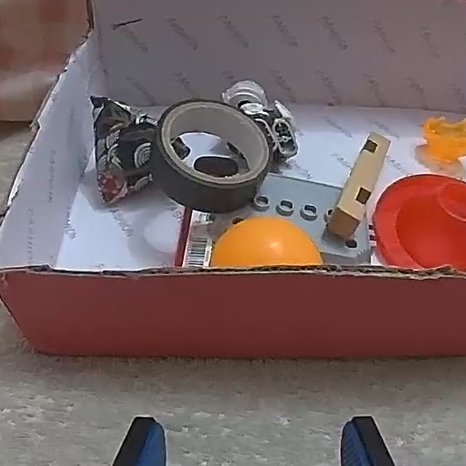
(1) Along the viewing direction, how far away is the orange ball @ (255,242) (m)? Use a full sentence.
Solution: From where the picture was taken, the orange ball @ (255,242) is about 0.163 meters away.
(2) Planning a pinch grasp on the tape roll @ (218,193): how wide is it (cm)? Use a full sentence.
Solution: Side to side, the width of the tape roll @ (218,193) is about 4.5 centimeters.
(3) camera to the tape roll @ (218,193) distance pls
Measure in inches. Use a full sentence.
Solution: The range from the camera to the tape roll @ (218,193) is 7.2 inches.
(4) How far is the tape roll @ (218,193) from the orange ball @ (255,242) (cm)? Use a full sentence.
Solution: The segment joining the tape roll @ (218,193) and the orange ball @ (255,242) has a length of 3.3 centimeters.
